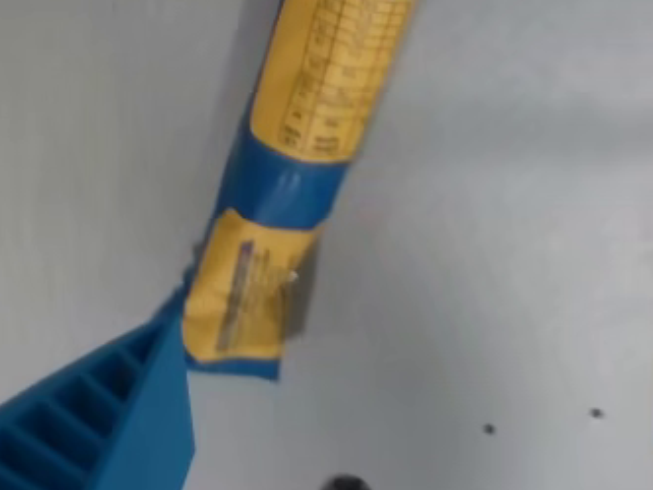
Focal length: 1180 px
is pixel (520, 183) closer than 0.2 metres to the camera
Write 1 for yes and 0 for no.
0
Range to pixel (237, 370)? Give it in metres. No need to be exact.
About 0.36 metres from the camera.
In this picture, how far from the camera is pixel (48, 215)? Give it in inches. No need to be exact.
Close to 15 inches.
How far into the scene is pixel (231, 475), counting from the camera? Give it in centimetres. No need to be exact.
Pixel (231, 475) sits about 41 centimetres away.
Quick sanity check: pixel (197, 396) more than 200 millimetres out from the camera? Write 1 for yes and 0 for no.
1
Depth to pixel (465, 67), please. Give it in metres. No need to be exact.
Its depth is about 0.35 metres.
